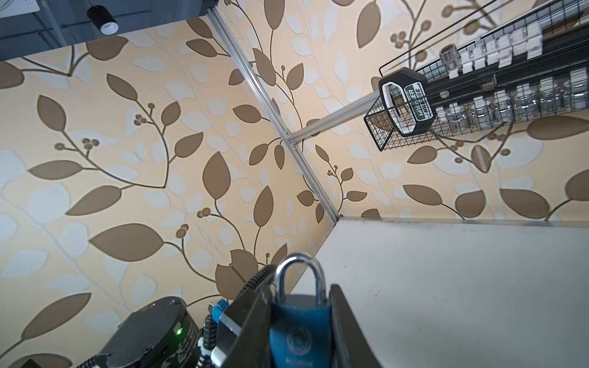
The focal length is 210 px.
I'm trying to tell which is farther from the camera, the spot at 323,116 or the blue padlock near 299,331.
The spot at 323,116
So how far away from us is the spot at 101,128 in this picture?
Approx. 0.556m
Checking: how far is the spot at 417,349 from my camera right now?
Approx. 0.425m
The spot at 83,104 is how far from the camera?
Approx. 0.540m
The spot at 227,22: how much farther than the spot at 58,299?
Approx. 0.303m
